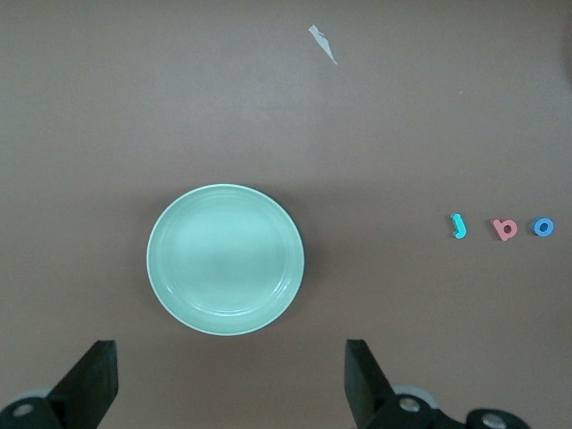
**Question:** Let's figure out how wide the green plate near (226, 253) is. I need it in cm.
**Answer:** 19.7 cm or so.

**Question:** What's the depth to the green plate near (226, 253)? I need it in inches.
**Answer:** Its depth is about 19.9 in.

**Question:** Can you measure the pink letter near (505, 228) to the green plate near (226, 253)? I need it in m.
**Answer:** 0.368 m

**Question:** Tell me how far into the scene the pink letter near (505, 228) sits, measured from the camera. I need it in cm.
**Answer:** Estimated at 50.3 cm.

